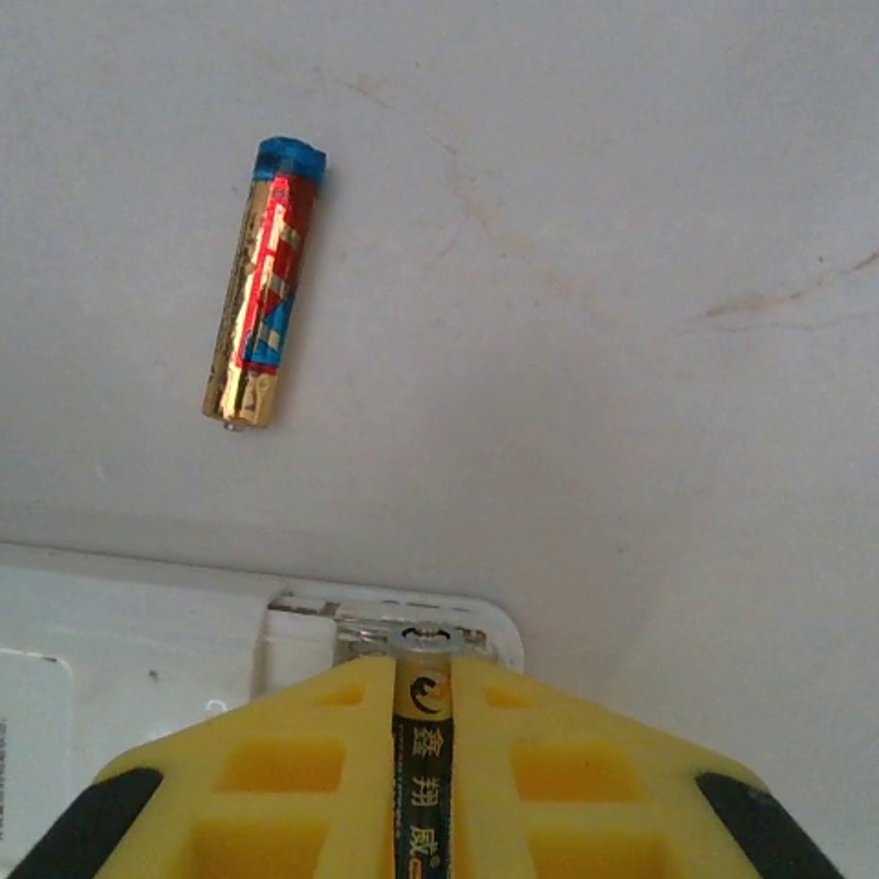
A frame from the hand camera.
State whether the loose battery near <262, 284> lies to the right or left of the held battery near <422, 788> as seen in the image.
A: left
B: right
A: left

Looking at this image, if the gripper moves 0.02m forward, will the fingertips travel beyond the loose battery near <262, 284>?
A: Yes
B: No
B: No

